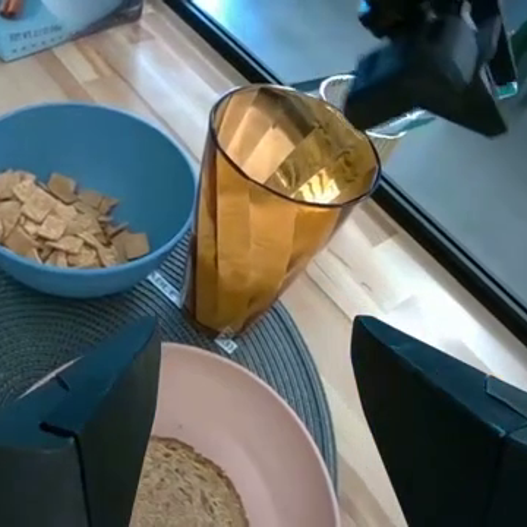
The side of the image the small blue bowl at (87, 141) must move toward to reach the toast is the right.
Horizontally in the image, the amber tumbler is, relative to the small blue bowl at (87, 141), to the right.
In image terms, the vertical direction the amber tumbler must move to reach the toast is down.
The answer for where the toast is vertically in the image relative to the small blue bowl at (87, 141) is down.
